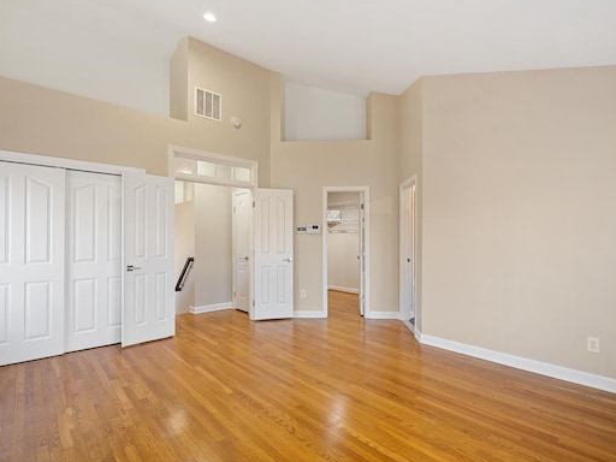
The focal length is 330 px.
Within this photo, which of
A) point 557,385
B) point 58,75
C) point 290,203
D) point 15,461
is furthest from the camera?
point 290,203

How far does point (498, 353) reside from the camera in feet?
11.7

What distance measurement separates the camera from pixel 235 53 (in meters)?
4.65

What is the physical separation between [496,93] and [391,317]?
3386 mm

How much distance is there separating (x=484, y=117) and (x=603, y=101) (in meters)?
0.98

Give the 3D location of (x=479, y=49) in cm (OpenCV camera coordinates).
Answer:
(174, -185, 332)

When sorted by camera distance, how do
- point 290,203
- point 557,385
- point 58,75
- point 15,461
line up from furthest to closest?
1. point 290,203
2. point 58,75
3. point 557,385
4. point 15,461

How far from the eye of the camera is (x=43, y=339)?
338 cm

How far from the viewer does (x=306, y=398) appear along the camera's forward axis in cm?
266

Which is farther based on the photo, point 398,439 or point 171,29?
point 171,29

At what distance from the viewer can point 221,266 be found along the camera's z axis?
5.75 meters

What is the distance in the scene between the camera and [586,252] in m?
3.16

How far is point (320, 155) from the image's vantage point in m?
5.30

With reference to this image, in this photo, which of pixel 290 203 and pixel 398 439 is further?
pixel 290 203

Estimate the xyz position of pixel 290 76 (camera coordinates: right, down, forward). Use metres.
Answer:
(-0.30, -2.57, 5.33)

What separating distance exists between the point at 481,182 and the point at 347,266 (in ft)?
14.3

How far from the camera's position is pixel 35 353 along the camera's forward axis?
3334 mm

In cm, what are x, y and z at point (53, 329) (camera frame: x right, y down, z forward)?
(-271, 104, 343)

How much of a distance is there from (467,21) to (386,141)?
89.6 inches

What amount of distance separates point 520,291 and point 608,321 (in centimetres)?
69

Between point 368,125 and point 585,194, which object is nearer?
point 585,194

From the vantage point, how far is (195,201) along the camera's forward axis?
5414 millimetres

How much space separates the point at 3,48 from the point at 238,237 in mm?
3712
